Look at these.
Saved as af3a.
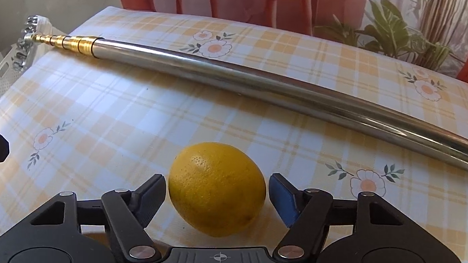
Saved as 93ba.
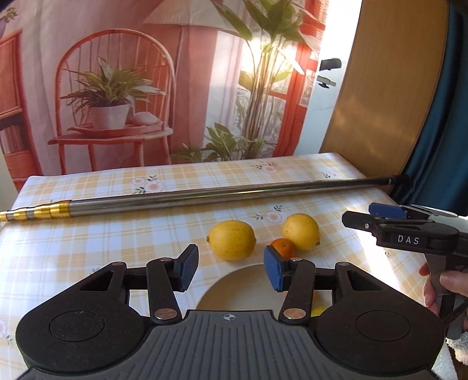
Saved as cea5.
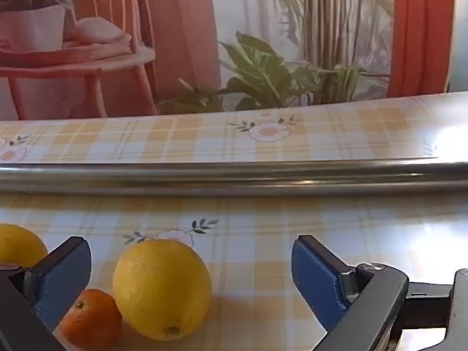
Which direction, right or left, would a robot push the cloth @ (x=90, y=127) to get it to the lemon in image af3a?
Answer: right
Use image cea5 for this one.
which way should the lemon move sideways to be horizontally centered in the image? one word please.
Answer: right
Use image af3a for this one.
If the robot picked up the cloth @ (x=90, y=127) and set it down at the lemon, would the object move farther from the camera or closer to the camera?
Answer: closer
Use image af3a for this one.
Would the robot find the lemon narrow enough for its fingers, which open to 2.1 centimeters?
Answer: no
